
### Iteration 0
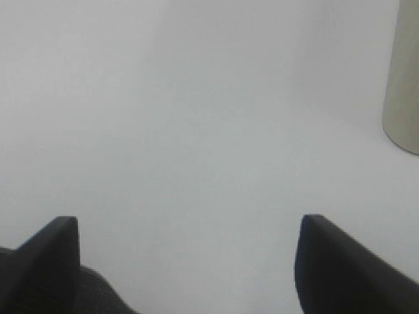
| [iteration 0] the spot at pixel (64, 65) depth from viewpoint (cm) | 43.2 |
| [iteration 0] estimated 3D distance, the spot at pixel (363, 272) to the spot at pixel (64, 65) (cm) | 40.5 |

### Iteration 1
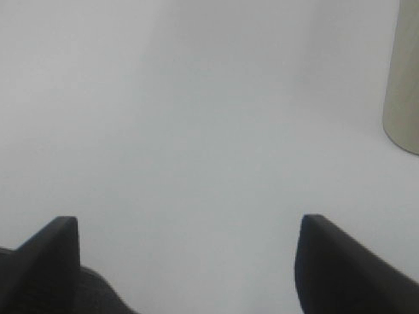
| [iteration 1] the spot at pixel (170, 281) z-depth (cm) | 32.9 |
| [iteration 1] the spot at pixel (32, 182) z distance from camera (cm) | 36.4 |
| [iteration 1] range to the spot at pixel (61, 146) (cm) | 38.4 |
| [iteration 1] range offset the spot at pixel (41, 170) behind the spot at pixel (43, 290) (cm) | 27.8 |
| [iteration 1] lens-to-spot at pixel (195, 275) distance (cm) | 33.2 |
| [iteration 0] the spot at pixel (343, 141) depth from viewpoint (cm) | 39.9 |
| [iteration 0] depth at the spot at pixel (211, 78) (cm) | 43.2 |
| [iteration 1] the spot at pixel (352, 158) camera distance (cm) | 39.0 |
